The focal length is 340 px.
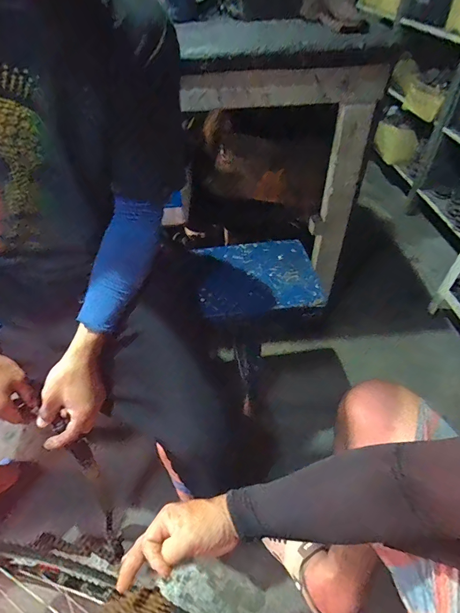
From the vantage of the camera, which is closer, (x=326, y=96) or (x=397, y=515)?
(x=397, y=515)

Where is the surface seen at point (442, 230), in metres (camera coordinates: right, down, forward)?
(0.943, -0.338, 1.527)

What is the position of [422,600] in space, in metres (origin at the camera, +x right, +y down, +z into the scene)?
(0.240, 0.365, 0.426)

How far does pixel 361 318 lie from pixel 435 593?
1091 mm

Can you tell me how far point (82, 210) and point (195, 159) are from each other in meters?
0.508

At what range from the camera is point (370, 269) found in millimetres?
1371

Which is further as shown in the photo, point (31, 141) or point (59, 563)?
point (59, 563)

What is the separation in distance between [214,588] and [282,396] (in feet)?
1.615

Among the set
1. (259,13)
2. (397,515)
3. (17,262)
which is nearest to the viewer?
(397,515)

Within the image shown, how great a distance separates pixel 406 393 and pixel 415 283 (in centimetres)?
95.7

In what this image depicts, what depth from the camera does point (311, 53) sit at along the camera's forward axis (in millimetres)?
622

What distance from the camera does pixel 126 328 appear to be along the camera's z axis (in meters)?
0.551

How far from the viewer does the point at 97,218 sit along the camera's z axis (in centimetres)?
54.3

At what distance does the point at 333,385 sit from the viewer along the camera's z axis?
3.681 ft

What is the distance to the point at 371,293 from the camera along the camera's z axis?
1382 millimetres

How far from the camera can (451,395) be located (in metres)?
1.101

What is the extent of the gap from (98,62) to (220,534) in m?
0.604

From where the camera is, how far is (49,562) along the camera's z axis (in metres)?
0.643

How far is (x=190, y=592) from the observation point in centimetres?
74.3

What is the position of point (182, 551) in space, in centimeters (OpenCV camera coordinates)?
(-5.9, 29.9, 41.9)

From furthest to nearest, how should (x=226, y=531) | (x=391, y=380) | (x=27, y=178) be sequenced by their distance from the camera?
(x=391, y=380), (x=27, y=178), (x=226, y=531)

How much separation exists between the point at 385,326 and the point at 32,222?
1275mm

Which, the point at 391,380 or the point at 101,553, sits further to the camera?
the point at 391,380
